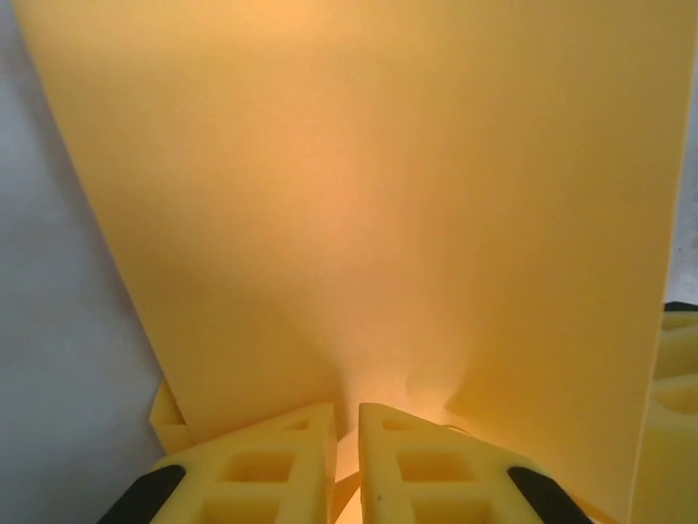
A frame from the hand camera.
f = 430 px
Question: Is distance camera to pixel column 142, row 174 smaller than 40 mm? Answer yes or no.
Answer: no

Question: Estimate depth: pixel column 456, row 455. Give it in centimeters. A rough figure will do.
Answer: 7

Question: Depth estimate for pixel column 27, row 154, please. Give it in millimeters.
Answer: 58

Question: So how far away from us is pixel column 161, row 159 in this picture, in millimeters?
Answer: 64

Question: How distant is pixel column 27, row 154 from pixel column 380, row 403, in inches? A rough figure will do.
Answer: 3

